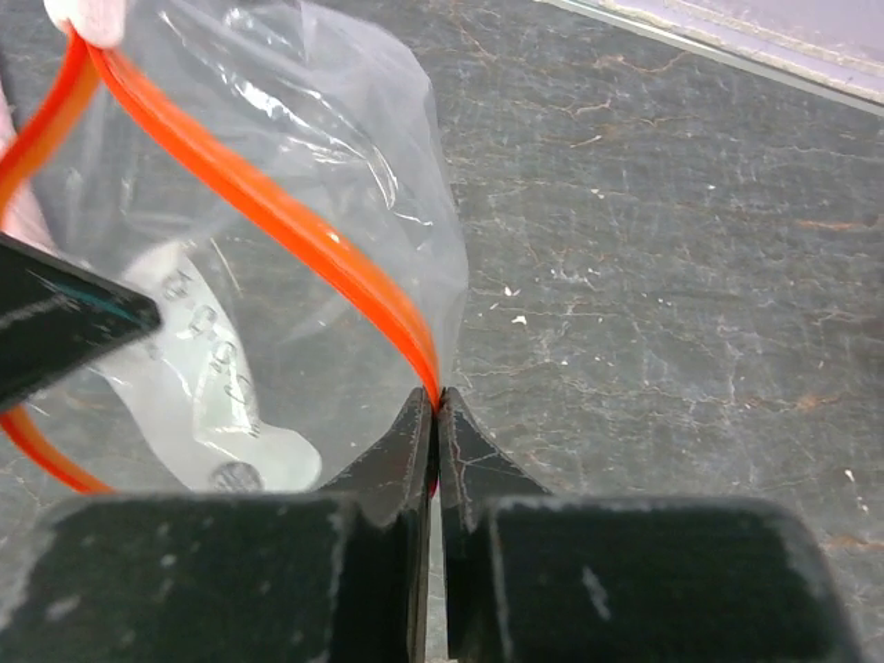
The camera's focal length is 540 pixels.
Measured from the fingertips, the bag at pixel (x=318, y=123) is 349 millimetres away.
